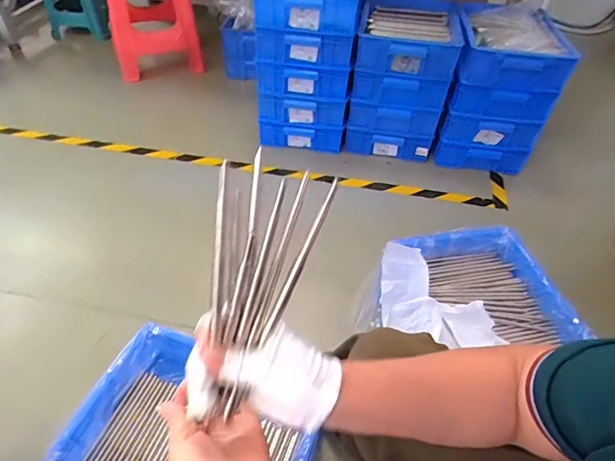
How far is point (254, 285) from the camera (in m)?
0.33
